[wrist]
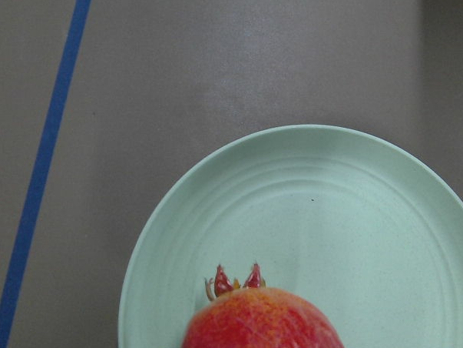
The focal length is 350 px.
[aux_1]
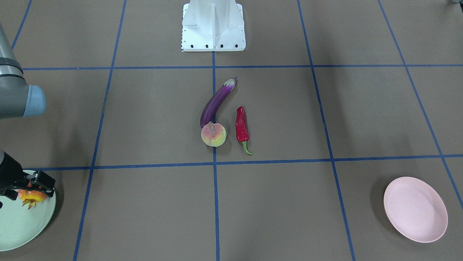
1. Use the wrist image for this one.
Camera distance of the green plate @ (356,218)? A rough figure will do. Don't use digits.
twenty-four centimetres
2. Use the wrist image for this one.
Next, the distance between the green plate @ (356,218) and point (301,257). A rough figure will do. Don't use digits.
five centimetres
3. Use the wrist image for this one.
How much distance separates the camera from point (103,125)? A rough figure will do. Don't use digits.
twenty-six centimetres
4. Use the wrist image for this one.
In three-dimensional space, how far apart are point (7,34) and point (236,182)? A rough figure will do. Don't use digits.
twenty-one centimetres
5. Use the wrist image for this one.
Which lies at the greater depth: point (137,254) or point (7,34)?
point (7,34)
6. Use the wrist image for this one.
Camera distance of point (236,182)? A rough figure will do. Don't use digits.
twenty-three centimetres
